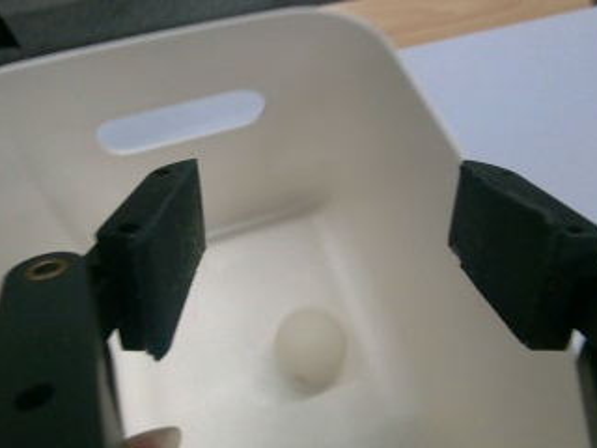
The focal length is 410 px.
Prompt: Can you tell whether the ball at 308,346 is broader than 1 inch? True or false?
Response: True.

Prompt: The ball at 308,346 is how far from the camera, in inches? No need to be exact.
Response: ~10 inches.

